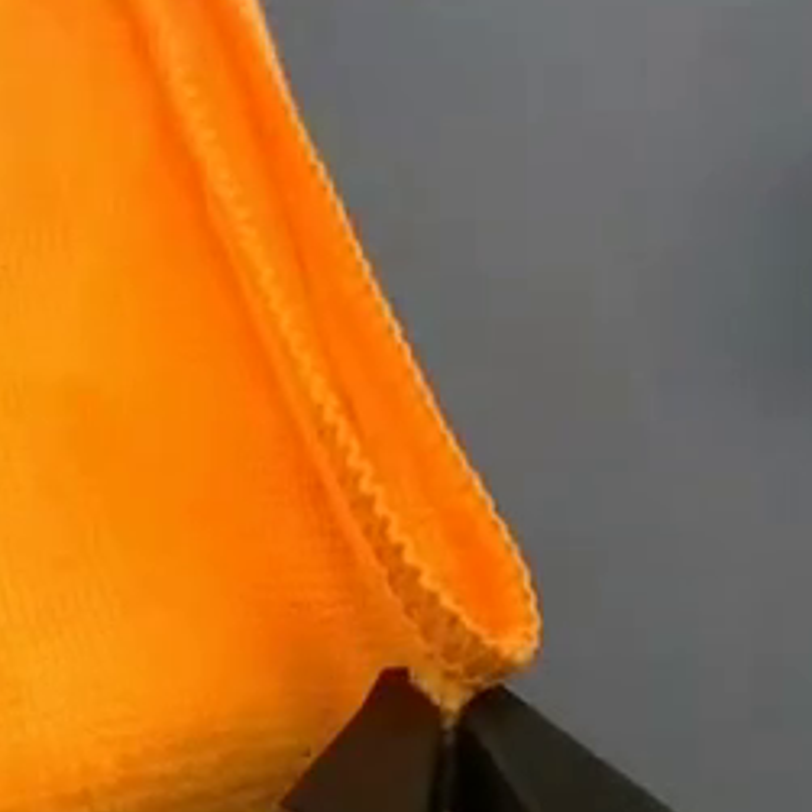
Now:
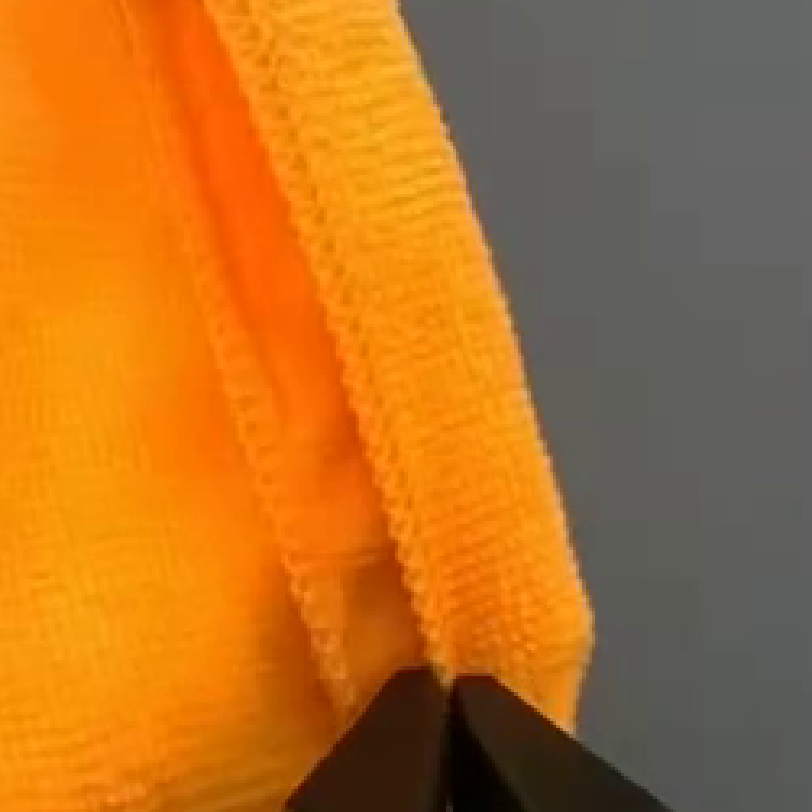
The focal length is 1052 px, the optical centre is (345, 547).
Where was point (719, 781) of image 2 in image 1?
[571, 445]
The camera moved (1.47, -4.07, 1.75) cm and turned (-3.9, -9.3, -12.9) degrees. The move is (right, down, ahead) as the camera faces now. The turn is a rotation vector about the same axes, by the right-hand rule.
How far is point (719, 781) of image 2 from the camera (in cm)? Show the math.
In image 1: (571, 445)
Lens distortion: small
Corrected for the turn = (571, 445) rotated by (3.9, 9.3, 12.9) degrees = (786, 442)
Parallax in y = 442 - 781 = -339 px
Pixels from centre = 442 - 547 = -105 px
Depth = (focal length * move down - pixels from centre * move ahead) / parallax = (1052 * (-4.07) - (-105) * 1.75) / (-339) = (-4281.64 - (-183.75)) / (-339) = -4097.89 / (-339) = 12.1 cm
